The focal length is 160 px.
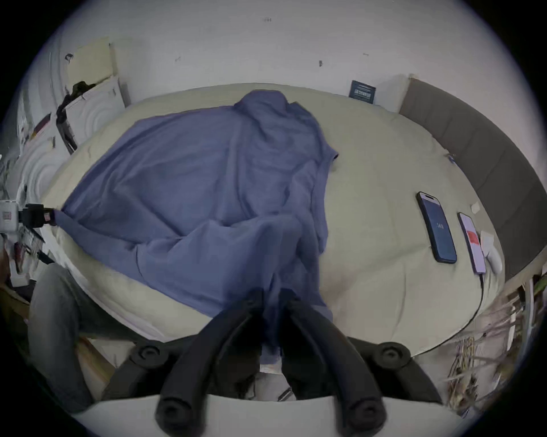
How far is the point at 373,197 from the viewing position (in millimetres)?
223

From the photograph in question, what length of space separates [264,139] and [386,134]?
0.389 meters

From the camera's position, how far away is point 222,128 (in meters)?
0.301

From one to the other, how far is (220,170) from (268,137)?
12.4 cm

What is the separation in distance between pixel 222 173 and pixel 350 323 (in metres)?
0.242

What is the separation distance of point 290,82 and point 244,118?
32.44 inches

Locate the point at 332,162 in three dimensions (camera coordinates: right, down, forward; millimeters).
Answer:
(97, -93, 248)

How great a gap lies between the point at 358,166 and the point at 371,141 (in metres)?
0.148

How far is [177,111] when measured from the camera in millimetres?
427

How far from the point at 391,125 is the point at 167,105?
3.168ft

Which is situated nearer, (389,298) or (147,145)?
(389,298)

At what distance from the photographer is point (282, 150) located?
259 millimetres

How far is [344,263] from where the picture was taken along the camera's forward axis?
0.165 metres

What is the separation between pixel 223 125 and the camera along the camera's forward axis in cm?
30.9

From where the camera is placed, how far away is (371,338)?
11.8 cm

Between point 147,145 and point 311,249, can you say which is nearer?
point 311,249

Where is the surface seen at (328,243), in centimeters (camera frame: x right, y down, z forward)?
(6.3, 2.8, 17.8)

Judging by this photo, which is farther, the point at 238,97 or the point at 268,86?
the point at 268,86

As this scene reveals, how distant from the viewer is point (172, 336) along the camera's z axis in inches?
4.47

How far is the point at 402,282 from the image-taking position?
5.87 inches

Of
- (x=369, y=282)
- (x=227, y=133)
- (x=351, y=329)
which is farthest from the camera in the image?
(x=227, y=133)

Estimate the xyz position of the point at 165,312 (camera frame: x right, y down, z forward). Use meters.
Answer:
(-0.115, 0.100, 0.128)

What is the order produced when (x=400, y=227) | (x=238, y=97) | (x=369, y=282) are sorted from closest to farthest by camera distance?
(x=369, y=282) → (x=400, y=227) → (x=238, y=97)
